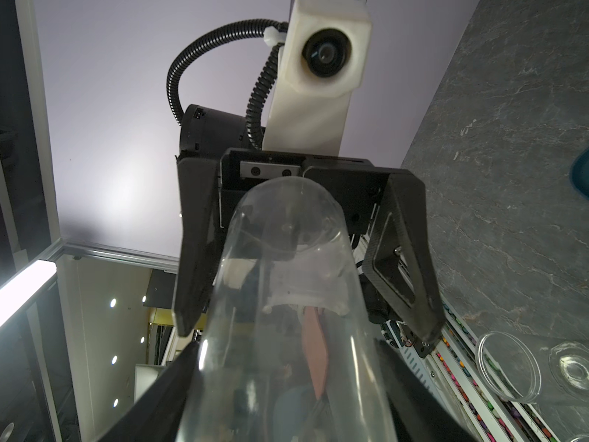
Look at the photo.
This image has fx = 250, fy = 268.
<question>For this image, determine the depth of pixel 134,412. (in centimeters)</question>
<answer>6.4</answer>
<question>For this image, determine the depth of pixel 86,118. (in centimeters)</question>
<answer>57.3</answer>
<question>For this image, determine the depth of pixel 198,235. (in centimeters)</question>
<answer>10.7</answer>
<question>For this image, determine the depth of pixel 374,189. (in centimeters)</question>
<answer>14.1</answer>
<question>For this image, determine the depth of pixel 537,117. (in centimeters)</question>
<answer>40.1</answer>
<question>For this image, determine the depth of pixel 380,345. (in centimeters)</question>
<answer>9.9</answer>
